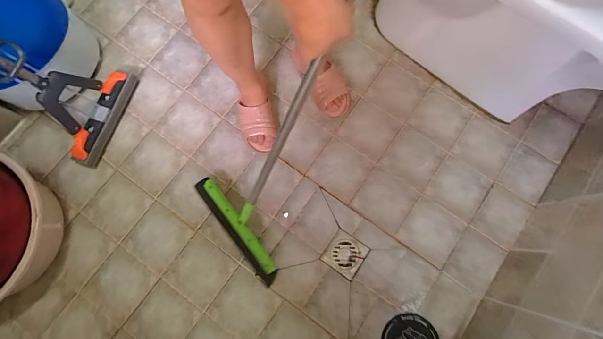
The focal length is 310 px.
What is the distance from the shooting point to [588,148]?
0.816 metres

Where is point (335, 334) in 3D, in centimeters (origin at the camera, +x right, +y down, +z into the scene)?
(8.6, 42.0, 79.8)

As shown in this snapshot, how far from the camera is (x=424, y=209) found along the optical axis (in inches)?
33.77

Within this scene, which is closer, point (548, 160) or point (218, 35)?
point (218, 35)

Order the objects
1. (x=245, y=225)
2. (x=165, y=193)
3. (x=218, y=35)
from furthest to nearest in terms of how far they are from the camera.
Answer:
(x=165, y=193) > (x=245, y=225) > (x=218, y=35)

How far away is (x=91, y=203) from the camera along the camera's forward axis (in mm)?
874

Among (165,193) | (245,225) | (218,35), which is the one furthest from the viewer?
(165,193)

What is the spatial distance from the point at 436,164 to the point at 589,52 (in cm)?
39.5

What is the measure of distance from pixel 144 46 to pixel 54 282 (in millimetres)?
720

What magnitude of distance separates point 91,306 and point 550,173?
1293 millimetres

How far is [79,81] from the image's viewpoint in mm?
822

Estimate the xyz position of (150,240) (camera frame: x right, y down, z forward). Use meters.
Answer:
(-0.410, 0.191, 0.853)

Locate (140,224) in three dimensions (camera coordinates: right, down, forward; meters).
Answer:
(-0.442, 0.149, 0.862)

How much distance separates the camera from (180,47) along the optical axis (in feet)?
3.205

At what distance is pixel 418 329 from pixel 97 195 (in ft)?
3.071

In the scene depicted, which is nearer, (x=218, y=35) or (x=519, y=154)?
(x=218, y=35)

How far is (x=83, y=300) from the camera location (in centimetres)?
82.4

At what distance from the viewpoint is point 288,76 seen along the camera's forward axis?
951 mm

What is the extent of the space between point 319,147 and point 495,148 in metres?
0.503

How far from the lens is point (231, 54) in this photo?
25.78 inches

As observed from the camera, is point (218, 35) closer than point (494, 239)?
Yes

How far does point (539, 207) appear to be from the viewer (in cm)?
84.0

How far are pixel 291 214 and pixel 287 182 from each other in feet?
0.291
